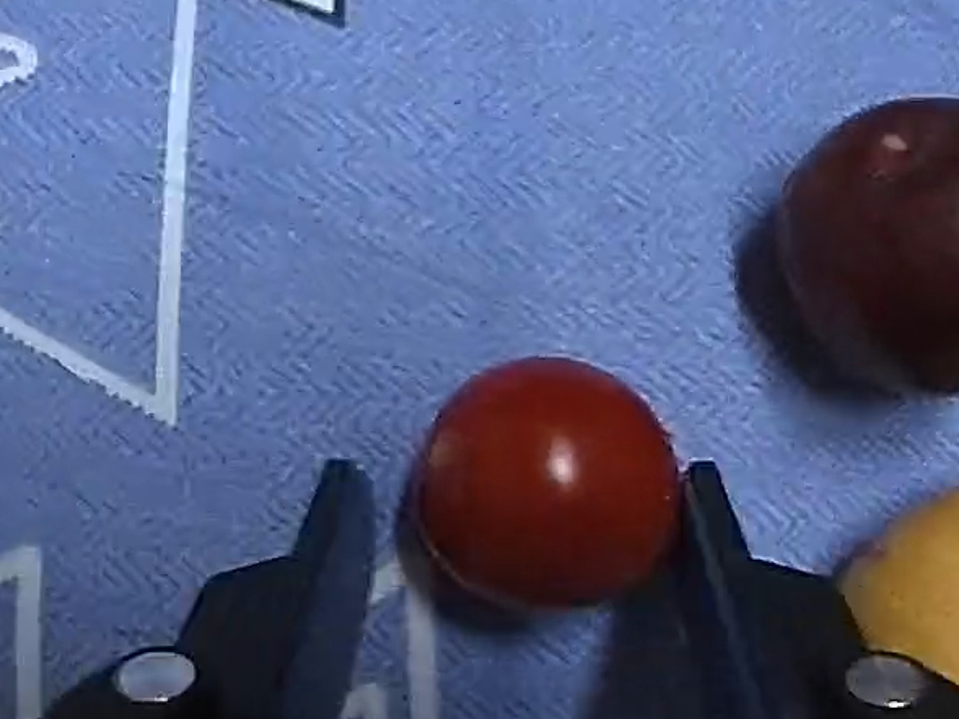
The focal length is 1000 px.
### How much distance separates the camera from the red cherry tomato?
About 0.105 metres

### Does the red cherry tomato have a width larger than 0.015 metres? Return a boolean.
True

